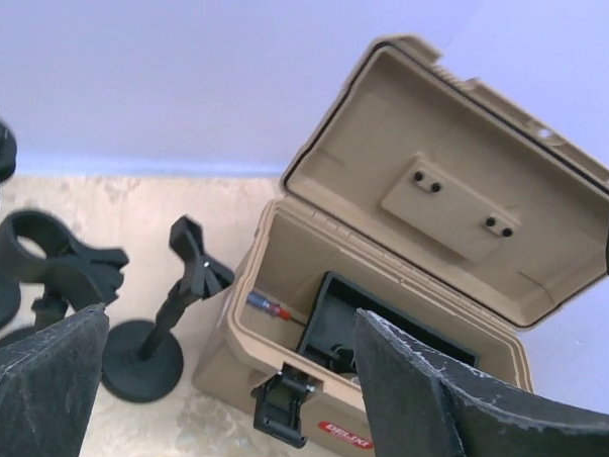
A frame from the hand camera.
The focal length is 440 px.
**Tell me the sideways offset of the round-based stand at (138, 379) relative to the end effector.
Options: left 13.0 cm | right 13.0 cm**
left 13.0 cm

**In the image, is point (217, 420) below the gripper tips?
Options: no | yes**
yes

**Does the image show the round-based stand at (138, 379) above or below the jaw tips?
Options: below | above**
below

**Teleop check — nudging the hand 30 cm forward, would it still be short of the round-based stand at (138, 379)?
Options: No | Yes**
No

